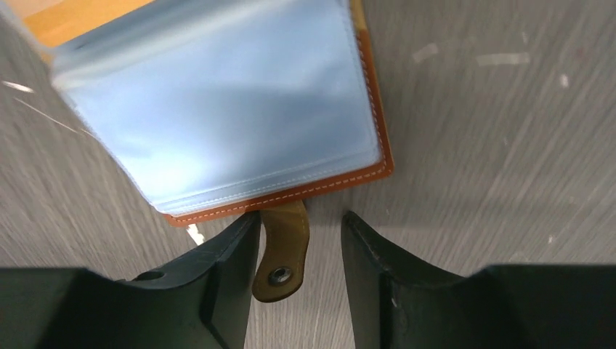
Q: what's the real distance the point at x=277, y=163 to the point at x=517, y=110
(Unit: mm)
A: 91 mm
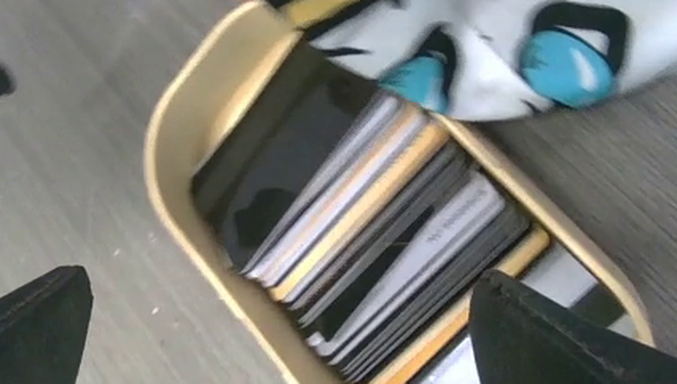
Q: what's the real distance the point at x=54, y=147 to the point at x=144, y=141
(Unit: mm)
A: 58 mm
